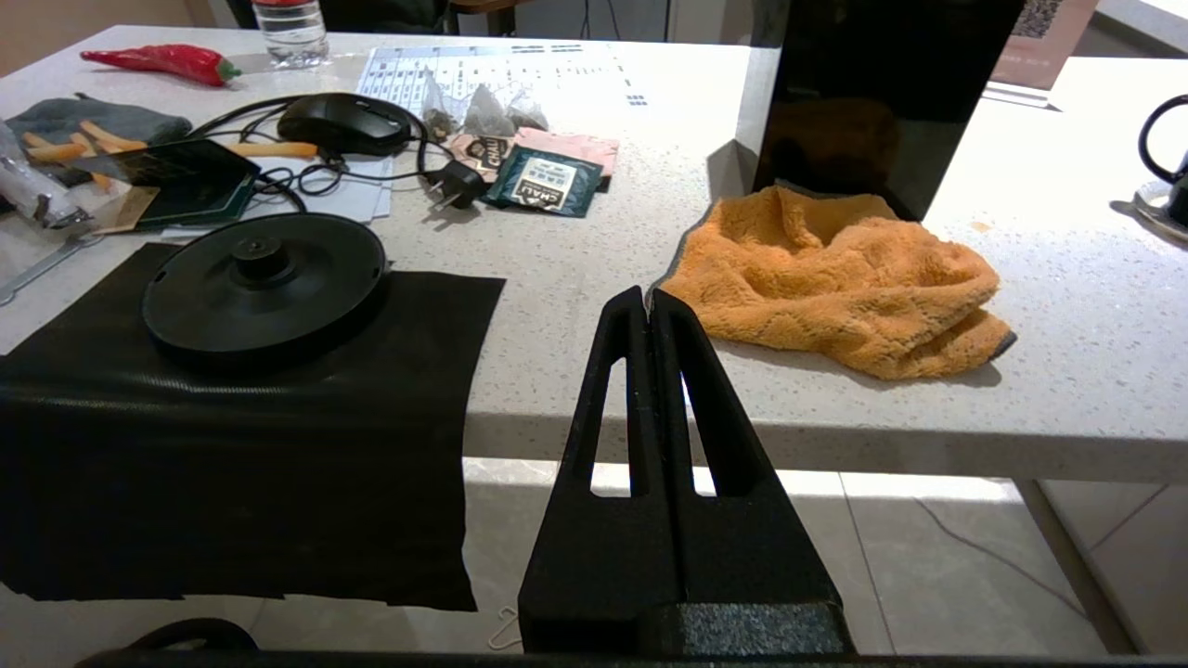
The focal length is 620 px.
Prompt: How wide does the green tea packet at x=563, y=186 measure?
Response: The green tea packet at x=563, y=186 measures 7.5cm across.

